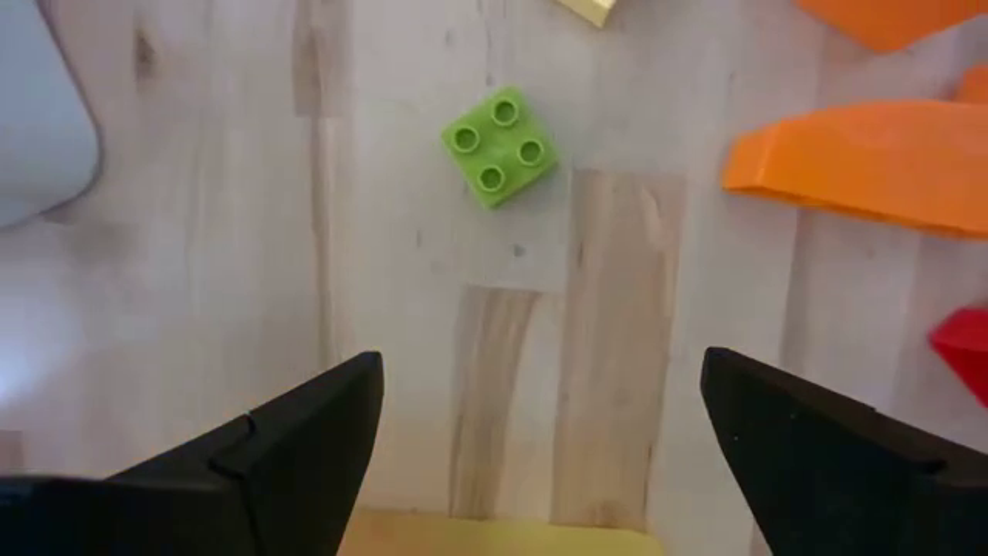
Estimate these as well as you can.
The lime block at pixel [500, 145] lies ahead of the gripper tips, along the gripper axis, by 3.2 inches.
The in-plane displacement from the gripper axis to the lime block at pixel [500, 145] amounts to 0.4 inches to the left and 1.6 inches up.
